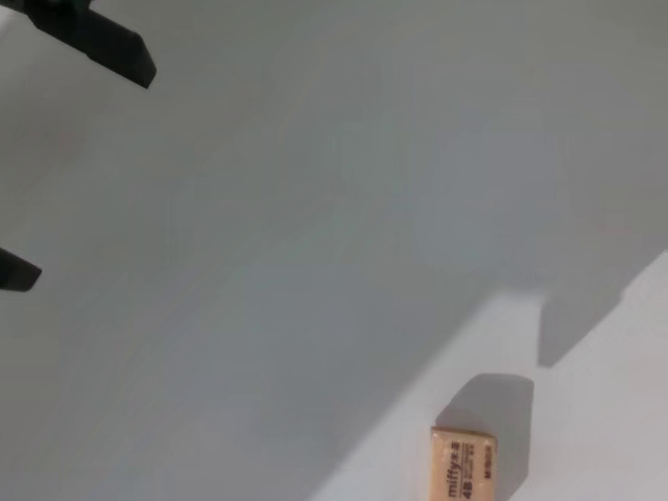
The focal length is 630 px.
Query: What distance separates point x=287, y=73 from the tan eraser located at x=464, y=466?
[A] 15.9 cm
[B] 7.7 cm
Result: [A] 15.9 cm
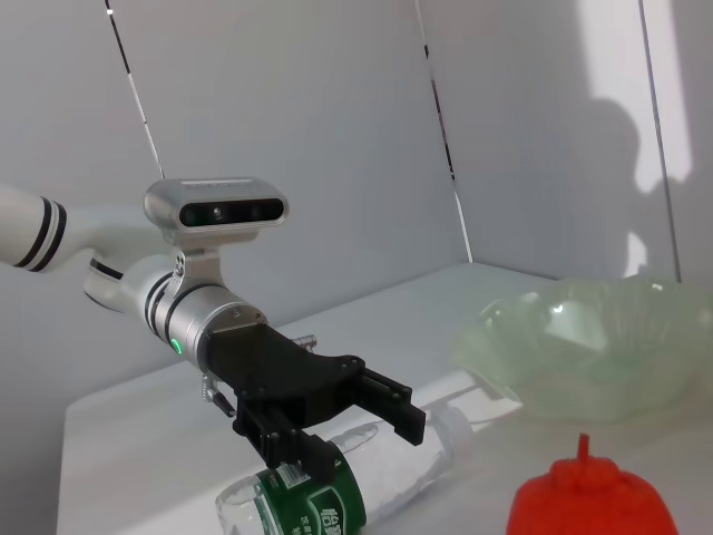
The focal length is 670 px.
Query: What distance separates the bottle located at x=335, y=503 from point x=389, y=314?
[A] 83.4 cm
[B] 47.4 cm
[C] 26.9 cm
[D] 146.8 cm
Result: [B] 47.4 cm
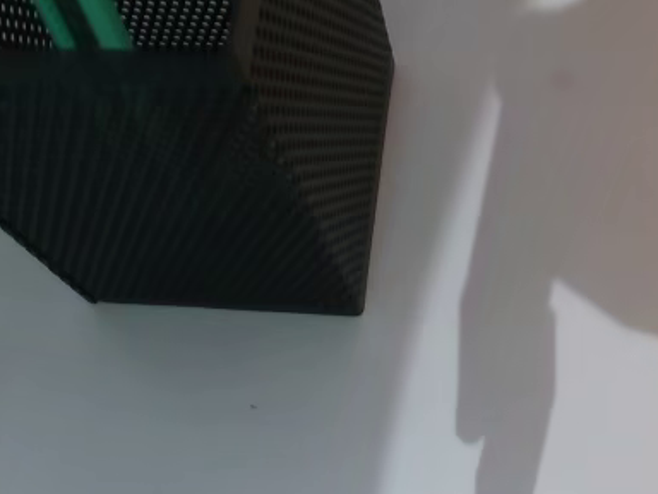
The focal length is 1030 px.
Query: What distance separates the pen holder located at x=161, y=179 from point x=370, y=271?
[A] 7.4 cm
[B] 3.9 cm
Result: [A] 7.4 cm
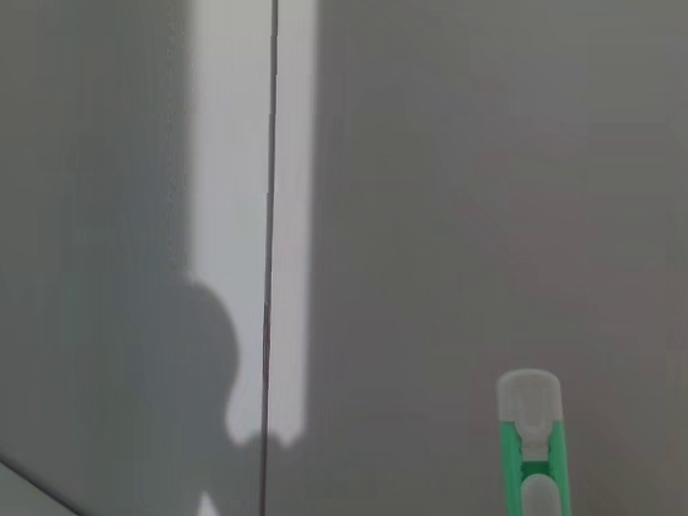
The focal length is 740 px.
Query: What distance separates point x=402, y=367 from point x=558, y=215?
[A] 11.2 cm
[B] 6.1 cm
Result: [A] 11.2 cm
